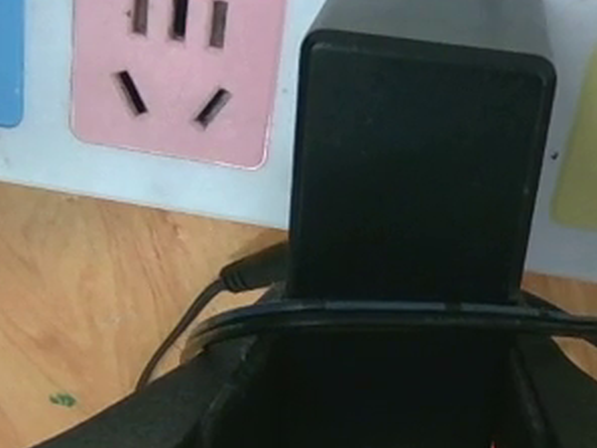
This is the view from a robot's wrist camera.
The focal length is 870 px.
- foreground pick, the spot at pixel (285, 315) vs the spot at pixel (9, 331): The spot at pixel (285, 315)
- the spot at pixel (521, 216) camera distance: 11 cm
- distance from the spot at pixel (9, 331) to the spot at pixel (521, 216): 14 cm
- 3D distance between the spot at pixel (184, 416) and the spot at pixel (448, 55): 5 cm
